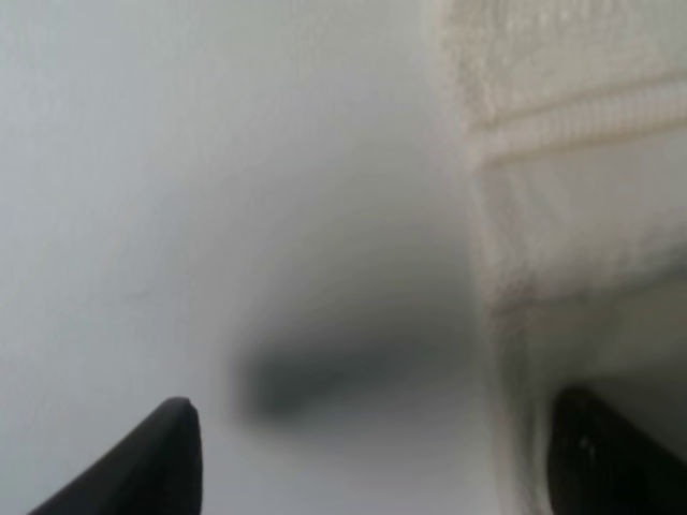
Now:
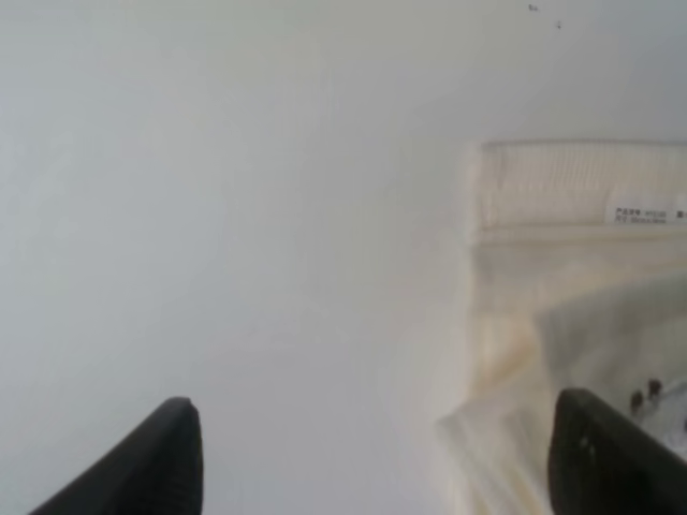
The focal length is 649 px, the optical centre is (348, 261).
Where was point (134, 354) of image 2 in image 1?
out of view
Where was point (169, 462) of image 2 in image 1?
on the gripper
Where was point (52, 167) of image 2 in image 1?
out of view
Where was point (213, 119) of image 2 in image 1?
out of view
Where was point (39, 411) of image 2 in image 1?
out of view
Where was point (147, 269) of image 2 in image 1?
out of view
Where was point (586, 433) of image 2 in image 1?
on the gripper
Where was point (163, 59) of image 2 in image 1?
out of view
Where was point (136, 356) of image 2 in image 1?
out of view
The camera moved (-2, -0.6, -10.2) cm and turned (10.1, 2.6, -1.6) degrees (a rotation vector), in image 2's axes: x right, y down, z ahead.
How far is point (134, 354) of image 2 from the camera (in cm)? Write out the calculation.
Match in image 1: out of view, so can't triangulate
Estimated depth ≈ 20.3 cm
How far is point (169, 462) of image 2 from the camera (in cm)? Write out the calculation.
Match in image 1: it moves with the camera, so can't triangulate
Estimated depth ≈ 10.2 cm
